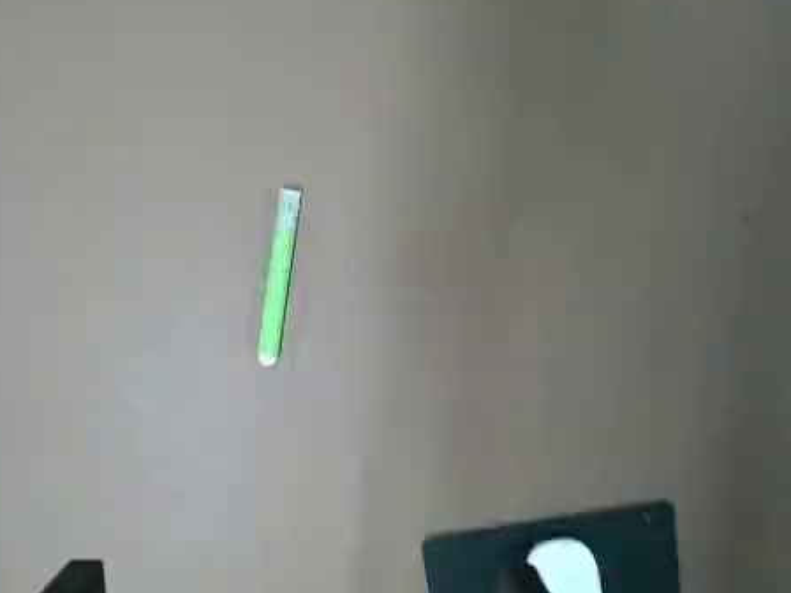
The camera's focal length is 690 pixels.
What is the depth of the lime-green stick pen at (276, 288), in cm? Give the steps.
Actual size ≈ 13.6 cm
Edges: (266, 365), (291, 187)
Apparent size = √((291 − 266)² + (365 − 187)²) = 180 px
Depth = focal length × actual size / apparent size = 690 × 13.6 / 180 = 52.1 cm
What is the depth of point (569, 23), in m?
0.486
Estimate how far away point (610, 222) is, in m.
0.512
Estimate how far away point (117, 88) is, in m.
0.499
